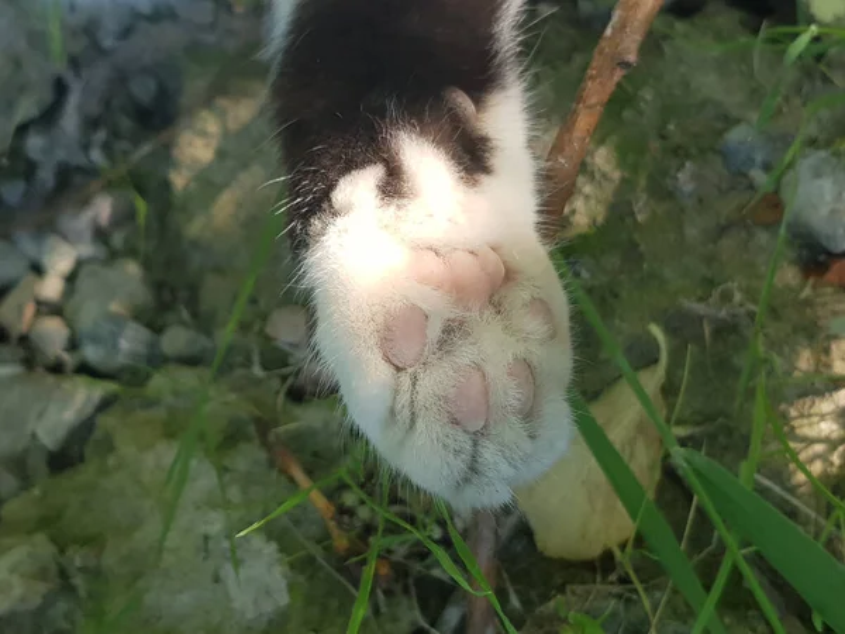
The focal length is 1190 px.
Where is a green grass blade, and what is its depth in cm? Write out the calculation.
Pixel: (418, 536)
Endpoints: (344, 476), (486, 595)
Span in the image = √((486 − 344)² + (595 − 476)²) = 185 px
Actual span ≈ 3.5 cm
Distance from the camera = focal length × actual span ÷ span in the image = 1190 × 3.5 ÷ 185 = 22.5 cm
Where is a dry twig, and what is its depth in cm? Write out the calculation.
Pixel: (304, 483)
Endpoints: (257, 421), (349, 550)
Span in the image = √((349 − 257)² + (550 − 421)²) = 158 px
Actual span ≈ 3.4 cm
Distance from the camera = focal length × actual span ÷ span in the image = 1190 × 3.4 ÷ 158 = 25.6 cm
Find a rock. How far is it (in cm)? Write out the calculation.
Pixel: (107, 293)
Endpoints: (65, 307), (145, 281)
Span in the image = √((145 − 65)² + (307 − 281)²) = 84 px
Actual span ≈ 2.1 cm
Distance from the camera = focal length × actual span ÷ span in the image = 1190 × 2.1 ÷ 84 = 29.8 cm
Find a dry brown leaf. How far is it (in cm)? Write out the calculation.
Pixel: (585, 486)
Endpoints: (551, 554), (664, 337)
Span in the image = √((664 − 551)² + (554 − 337)²) = 245 px
Actual span ≈ 5.0 cm
Distance from the camera = focal length × actual span ÷ span in the image = 1190 × 5.0 ÷ 245 = 24.3 cm
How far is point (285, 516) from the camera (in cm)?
25.4
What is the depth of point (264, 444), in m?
0.26
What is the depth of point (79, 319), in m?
0.29
